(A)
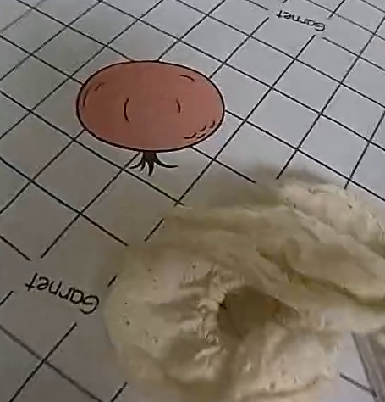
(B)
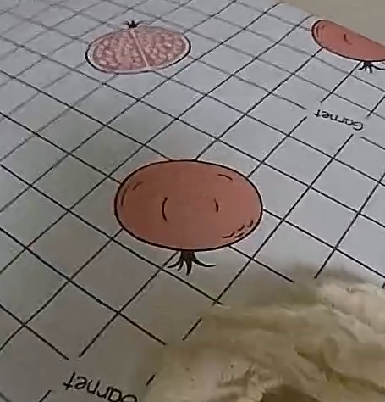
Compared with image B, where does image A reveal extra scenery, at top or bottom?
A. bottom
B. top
A
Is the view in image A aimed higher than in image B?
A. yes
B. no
B
